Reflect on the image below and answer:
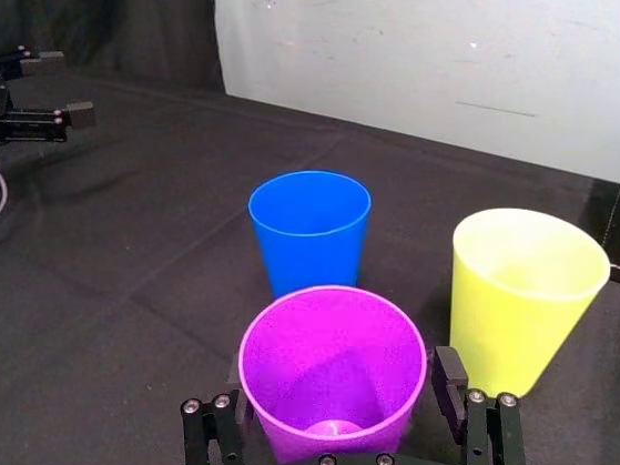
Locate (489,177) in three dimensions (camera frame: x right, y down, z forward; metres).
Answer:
(0.169, -0.052, 0.406)

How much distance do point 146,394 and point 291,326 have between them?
108mm

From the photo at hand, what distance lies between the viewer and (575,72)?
22.91 inches

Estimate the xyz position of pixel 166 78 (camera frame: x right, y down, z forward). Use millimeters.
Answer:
(-290, -312, 883)

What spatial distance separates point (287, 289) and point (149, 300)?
0.363 ft

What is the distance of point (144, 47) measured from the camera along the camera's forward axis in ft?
2.771

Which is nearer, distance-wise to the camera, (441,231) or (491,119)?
(441,231)

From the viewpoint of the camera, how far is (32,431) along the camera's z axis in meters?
0.217

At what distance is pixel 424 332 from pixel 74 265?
0.252m

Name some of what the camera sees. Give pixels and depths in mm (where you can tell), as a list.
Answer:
- purple cup (331, 366): 186 mm
- yellow-green cup (522, 287)
- blue cup (310, 228)

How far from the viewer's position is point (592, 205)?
35.9 centimetres

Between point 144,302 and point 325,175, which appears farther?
point 144,302

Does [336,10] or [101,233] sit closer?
[101,233]

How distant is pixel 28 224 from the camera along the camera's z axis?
1.212 ft

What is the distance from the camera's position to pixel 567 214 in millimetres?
352

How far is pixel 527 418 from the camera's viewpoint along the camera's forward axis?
8.32 inches

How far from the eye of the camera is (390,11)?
0.692m

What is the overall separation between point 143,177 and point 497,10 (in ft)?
1.728
